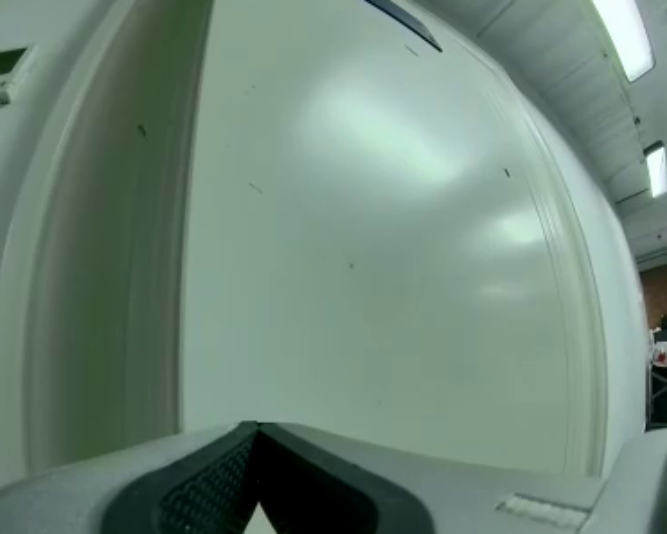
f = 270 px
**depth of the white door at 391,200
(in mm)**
185 millimeters

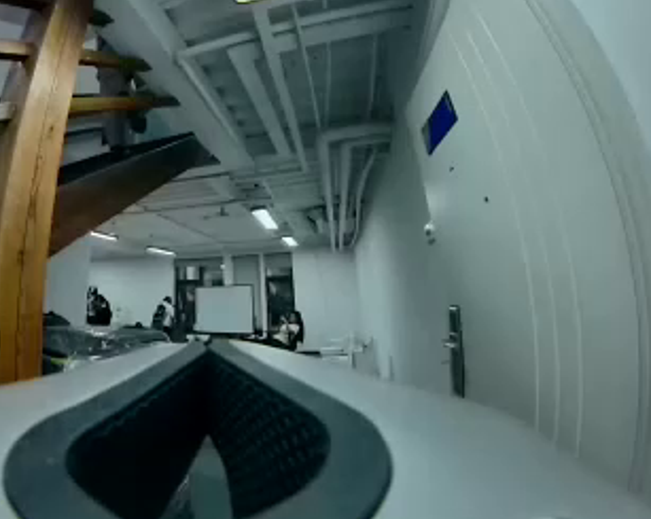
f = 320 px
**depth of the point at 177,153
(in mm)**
1612 millimeters

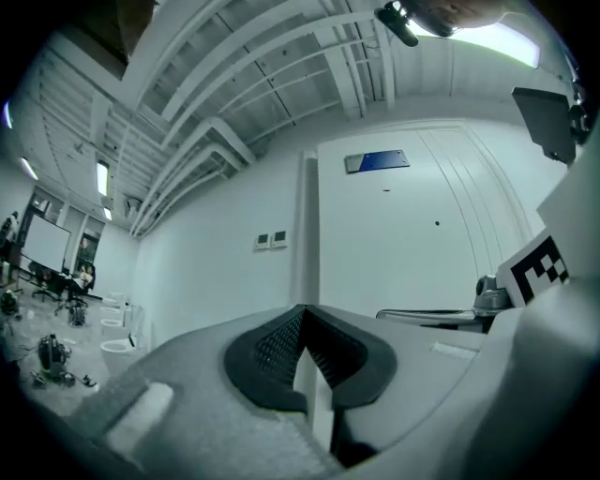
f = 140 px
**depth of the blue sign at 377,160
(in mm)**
536 millimeters

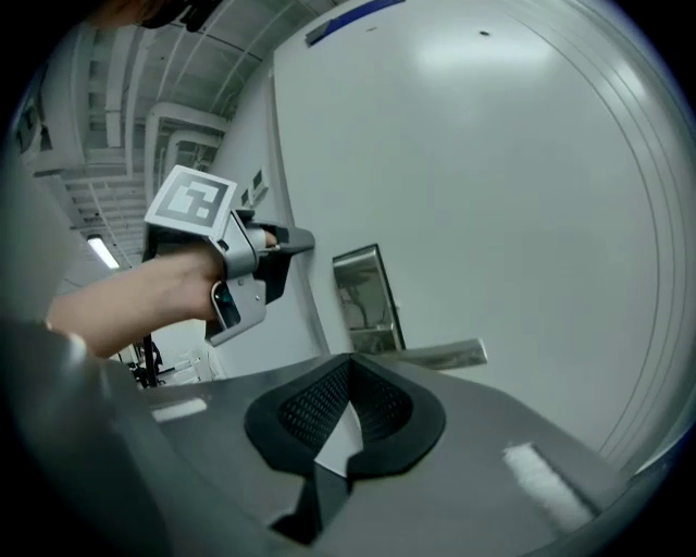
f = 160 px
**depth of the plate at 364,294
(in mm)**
208 millimeters

